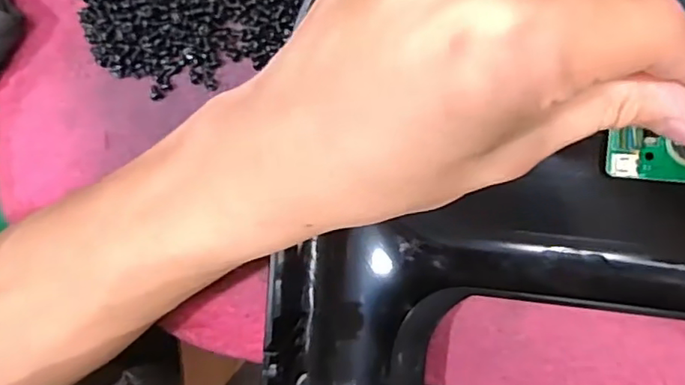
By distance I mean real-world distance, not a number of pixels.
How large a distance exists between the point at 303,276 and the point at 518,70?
0.140 metres

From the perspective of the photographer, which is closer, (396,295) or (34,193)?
(396,295)

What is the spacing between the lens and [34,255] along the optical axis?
21.3 centimetres

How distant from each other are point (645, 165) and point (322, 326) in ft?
0.446

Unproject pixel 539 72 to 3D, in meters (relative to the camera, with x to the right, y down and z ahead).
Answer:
(0.039, -0.024, 0.111)

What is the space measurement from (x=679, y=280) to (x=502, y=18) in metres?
0.158

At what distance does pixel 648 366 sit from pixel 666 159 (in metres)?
0.082

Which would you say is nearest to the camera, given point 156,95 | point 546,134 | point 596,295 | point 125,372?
point 546,134

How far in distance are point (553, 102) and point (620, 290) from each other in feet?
0.418

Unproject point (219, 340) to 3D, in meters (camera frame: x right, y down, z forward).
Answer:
(-0.054, 0.064, 0.258)

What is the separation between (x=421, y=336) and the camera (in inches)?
8.76

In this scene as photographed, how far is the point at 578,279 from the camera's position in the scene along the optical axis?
22.0 centimetres

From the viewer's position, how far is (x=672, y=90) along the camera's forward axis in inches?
5.67

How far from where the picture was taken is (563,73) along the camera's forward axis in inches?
4.47

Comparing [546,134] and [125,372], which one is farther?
[125,372]

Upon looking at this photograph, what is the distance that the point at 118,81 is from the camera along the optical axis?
0.806 ft

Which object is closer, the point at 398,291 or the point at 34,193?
the point at 398,291

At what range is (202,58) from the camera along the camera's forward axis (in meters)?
0.238

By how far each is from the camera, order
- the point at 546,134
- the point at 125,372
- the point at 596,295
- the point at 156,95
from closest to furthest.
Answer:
the point at 546,134 → the point at 596,295 → the point at 156,95 → the point at 125,372

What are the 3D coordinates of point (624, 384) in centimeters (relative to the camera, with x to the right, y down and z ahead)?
(11.1, 7.5, 22.9)

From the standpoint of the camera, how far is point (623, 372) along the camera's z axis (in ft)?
0.750

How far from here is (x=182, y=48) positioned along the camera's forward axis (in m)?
0.238
